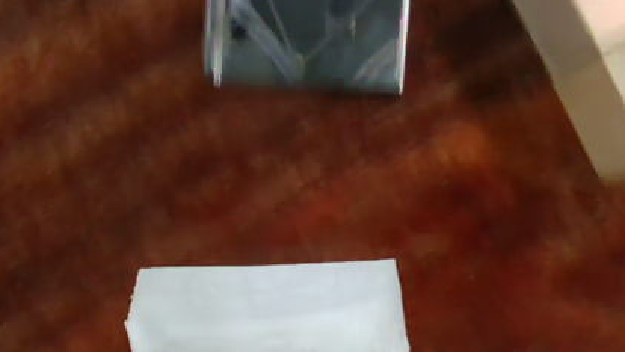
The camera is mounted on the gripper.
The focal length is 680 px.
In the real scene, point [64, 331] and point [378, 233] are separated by 0.173 metres, point to point.
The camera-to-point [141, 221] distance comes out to 0.354 metres.
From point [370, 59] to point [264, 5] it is 0.062 metres.
